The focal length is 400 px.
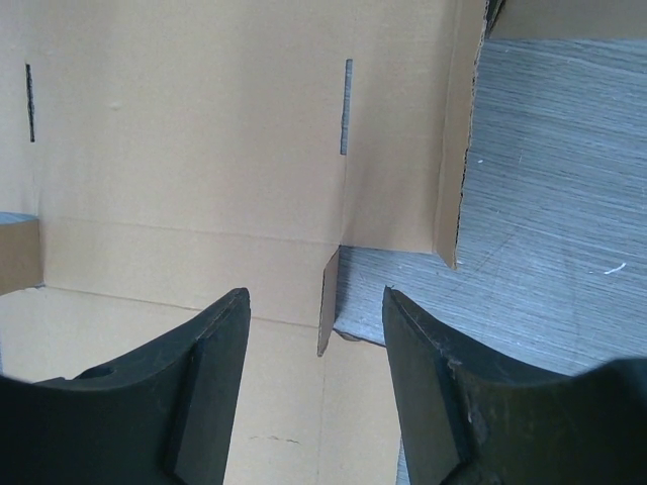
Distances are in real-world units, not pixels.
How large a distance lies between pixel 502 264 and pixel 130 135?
27.8 cm

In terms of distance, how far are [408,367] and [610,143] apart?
8.18 inches

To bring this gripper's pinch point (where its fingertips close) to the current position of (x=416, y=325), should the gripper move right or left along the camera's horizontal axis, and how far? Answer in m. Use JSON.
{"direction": "right", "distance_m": 0.028}

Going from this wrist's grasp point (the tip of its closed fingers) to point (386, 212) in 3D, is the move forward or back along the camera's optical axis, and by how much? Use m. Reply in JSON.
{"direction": "forward", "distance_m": 0.112}

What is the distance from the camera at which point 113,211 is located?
0.310m

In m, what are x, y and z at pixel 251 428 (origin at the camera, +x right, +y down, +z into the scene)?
(-0.053, 0.143, 0.312)

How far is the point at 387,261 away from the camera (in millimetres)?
266

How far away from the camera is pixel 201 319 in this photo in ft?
0.361

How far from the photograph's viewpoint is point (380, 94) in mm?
250

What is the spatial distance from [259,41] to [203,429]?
24.8 centimetres

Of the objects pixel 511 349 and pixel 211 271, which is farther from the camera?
pixel 211 271

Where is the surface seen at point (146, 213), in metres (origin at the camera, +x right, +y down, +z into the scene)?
(-0.132, -0.026, 0.304)

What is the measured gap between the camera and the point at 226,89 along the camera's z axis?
273 millimetres

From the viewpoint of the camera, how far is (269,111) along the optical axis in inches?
10.58

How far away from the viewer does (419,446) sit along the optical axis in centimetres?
9.6

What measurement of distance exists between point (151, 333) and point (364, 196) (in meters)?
0.204

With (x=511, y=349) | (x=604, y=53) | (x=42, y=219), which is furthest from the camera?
(x=42, y=219)

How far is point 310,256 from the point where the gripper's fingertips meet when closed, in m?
0.129

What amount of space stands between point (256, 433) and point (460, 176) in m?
0.244

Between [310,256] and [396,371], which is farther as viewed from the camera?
[310,256]

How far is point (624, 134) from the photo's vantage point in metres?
0.223

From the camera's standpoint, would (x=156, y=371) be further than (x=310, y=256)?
No

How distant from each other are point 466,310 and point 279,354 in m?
0.136

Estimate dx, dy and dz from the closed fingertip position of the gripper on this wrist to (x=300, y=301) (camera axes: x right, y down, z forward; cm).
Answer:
(-1.0, 2.1, 13.6)

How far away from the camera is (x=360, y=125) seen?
0.256 metres

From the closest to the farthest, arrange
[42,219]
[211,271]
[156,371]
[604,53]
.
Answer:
1. [156,371]
2. [604,53]
3. [211,271]
4. [42,219]

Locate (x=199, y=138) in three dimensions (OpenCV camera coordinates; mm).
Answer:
(-85, -78, 284)
